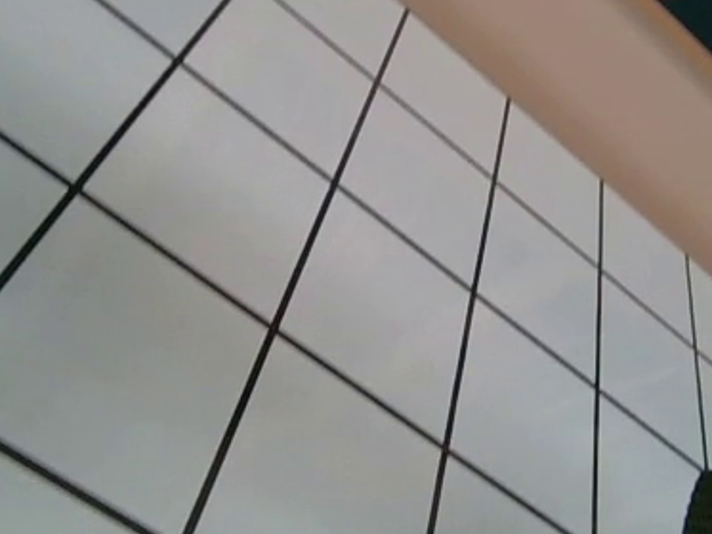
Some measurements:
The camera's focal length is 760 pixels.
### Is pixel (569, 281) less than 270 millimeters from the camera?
Nope

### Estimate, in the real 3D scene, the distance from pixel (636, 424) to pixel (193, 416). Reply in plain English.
Straight-line distance, pixel (636, 424) to pixel (193, 416): 290 millimeters.

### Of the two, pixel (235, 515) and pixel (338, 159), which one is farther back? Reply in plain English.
Comparing pixel (338, 159) and pixel (235, 515), the more distant object is pixel (338, 159).

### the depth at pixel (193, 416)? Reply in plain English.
The range from the camera to pixel (193, 416) is 279 millimeters.

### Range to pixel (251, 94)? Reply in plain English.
Along the camera's viewing axis, pixel (251, 94) is 381 millimeters out.

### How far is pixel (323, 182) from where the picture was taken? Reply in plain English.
Along the camera's viewing axis, pixel (323, 182) is 384 millimeters out.

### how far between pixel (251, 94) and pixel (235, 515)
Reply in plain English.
Between pixel (251, 94) and pixel (235, 515), the distance is 208 millimeters.

